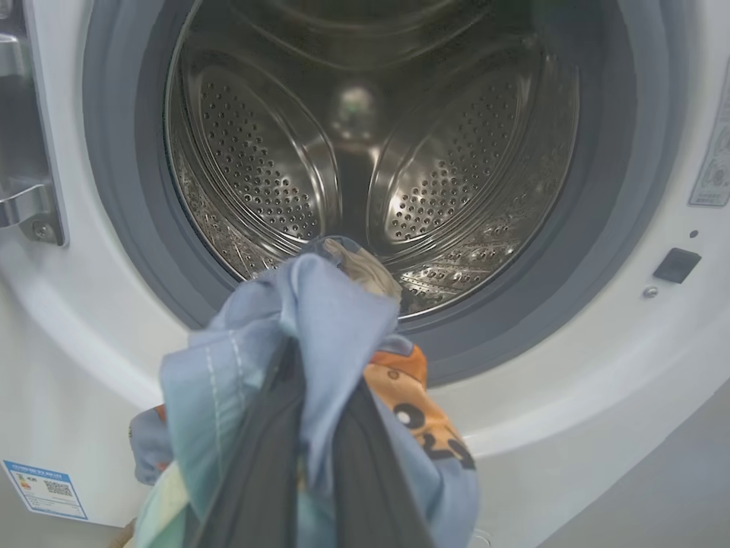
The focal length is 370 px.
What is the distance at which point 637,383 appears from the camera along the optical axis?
292 mm

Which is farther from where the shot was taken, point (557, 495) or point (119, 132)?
point (557, 495)

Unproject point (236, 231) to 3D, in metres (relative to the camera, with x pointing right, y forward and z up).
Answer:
(-0.207, 0.584, 0.068)

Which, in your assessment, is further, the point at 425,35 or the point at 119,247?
the point at 425,35

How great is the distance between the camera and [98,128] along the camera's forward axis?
0.182 metres

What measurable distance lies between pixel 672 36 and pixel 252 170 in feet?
1.587

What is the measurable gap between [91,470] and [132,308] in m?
0.194

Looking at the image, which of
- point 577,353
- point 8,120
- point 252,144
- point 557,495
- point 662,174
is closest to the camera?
point 8,120

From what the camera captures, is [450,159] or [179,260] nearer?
[179,260]

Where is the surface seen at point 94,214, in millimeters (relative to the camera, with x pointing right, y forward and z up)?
(-166, 210, 37)

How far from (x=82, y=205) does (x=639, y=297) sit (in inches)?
14.47

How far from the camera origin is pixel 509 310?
0.295m

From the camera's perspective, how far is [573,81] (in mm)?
247

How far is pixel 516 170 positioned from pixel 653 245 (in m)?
0.332

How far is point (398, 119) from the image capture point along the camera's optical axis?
0.502m

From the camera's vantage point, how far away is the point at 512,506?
37.7cm

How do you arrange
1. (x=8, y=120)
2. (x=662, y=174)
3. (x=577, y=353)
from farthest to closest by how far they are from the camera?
(x=577, y=353), (x=662, y=174), (x=8, y=120)

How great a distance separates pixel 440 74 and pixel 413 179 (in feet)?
0.483

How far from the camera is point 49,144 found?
18.0 cm

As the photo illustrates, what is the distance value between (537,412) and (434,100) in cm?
38.7

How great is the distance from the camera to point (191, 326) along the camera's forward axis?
0.264m

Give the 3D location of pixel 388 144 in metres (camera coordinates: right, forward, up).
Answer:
(0.031, 0.521, 0.181)

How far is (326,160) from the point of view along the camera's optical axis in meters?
0.530
